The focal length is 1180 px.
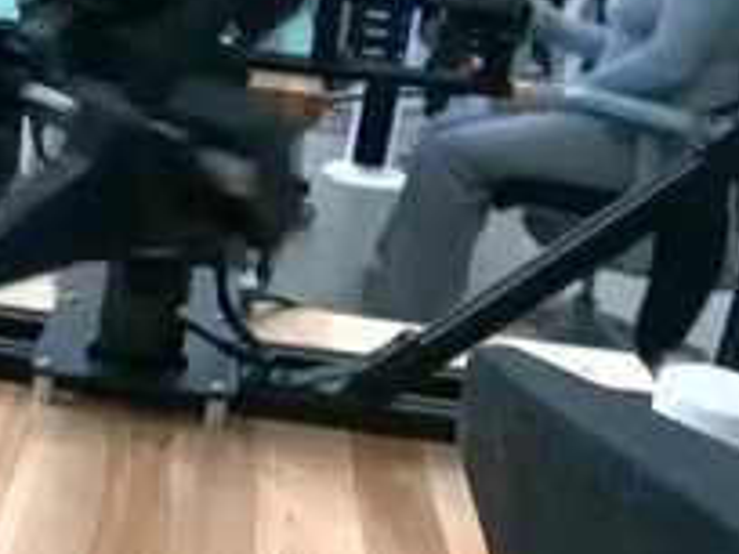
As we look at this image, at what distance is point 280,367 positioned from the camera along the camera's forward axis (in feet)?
2.49

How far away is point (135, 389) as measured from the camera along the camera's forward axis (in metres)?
0.72

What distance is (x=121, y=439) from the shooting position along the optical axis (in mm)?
689

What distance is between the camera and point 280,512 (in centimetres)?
65.7

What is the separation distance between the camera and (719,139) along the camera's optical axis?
2.377 feet

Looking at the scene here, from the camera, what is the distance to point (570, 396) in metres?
0.10

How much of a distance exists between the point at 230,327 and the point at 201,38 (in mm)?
382

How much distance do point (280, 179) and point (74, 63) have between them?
8.6 cm

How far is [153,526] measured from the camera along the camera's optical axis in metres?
0.61

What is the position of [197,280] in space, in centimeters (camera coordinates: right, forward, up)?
(-11.7, 79.4, -0.3)

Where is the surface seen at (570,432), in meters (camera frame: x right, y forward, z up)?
(0.014, 0.094, -0.011)

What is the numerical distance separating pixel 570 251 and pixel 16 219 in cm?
43.5

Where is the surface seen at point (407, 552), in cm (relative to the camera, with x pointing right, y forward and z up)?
(1.6, 64.7, -14.4)

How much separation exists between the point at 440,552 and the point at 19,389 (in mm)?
269

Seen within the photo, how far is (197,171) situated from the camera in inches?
16.30

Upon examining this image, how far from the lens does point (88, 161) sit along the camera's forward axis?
390mm
